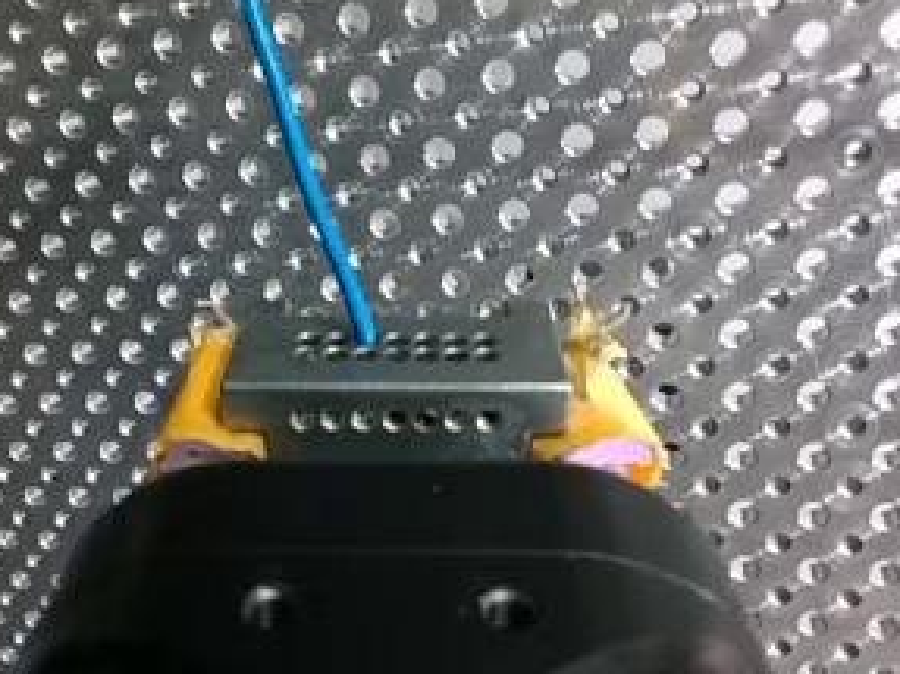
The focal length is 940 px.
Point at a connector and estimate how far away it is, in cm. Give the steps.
Position in the image: (390, 399)
Opposite edges: (220, 399), (564, 377)
Size in pixels = sqrt((564 - 220)**2 + (399 - 377)**2) = 345 px
Real size ~ 4.5 cm
Distance = focal length * real size / size in pixels = 940 * 4.5 / 345 = 12.3 cm
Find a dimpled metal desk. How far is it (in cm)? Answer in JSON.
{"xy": [747, 158], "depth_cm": 25.5}
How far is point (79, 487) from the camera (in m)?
0.365
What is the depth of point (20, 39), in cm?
30.3
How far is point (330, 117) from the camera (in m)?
0.283
